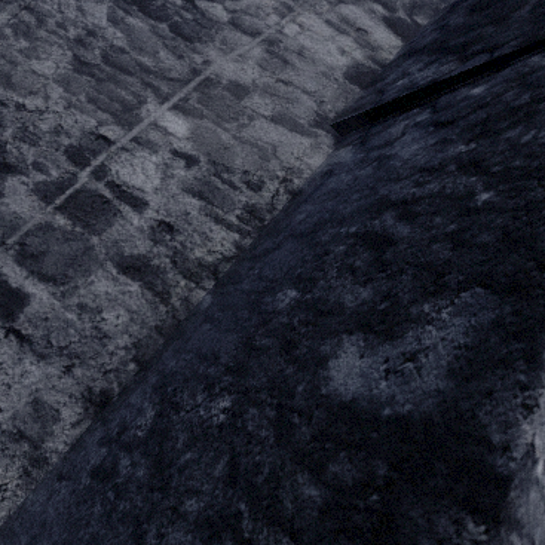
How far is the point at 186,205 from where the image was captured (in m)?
2.24

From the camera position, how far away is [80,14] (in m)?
2.65

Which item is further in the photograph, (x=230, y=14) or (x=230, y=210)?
(x=230, y=14)

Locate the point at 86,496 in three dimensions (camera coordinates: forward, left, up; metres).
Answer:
(1.46, 0.51, -0.62)

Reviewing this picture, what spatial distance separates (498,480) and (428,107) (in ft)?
5.18

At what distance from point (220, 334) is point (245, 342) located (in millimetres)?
197

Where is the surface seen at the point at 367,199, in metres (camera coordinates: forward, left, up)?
(1.59, -0.33, 0.25)

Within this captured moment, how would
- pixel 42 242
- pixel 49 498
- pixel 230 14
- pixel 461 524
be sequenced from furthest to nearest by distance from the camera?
pixel 230 14 > pixel 42 242 > pixel 49 498 > pixel 461 524

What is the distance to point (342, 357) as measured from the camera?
108cm

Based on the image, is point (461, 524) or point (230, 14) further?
point (230, 14)

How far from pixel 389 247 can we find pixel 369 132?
114 centimetres

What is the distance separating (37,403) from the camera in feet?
6.17

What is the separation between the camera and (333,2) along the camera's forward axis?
2897mm

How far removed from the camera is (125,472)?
1.40m

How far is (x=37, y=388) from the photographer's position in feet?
6.23

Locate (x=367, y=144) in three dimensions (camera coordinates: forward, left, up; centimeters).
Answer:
(207, -43, 58)

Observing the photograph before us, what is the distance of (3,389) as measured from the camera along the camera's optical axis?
1.89 meters

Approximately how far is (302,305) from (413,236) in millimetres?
369

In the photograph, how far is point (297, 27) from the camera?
2.78 m

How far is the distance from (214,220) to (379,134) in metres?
0.85

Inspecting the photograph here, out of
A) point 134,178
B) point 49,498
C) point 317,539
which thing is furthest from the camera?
point 134,178

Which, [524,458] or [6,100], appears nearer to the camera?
[524,458]

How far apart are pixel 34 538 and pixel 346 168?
1651 mm
